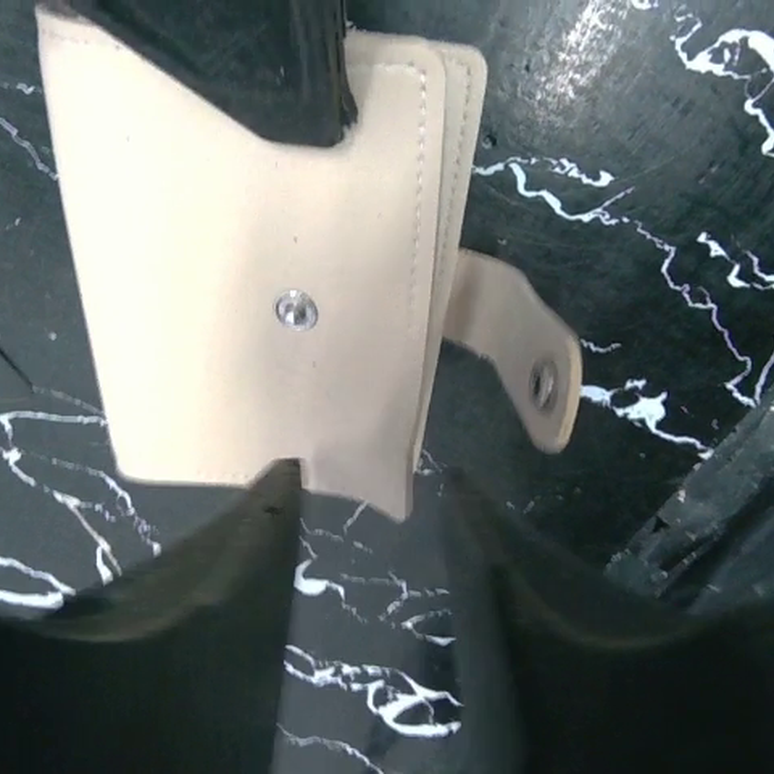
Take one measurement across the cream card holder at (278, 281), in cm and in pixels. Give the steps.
Real span ~ 7.6 cm
Edge pixels: (79, 290), (459, 218)
Span in the image = sqrt((459 - 79)**2 + (290 - 218)**2) = 387 px
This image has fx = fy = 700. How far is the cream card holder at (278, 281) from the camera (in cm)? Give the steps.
Distance = focal length * real span / span in the image = 700 * 7.6 / 387 = 13.7 cm
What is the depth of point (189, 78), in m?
0.095
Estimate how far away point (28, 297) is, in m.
0.164
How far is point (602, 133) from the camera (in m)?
0.142
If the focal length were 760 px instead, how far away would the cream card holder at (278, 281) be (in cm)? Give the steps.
Distance = focal length * real span / span in the image = 760 * 7.6 / 387 = 14.9 cm
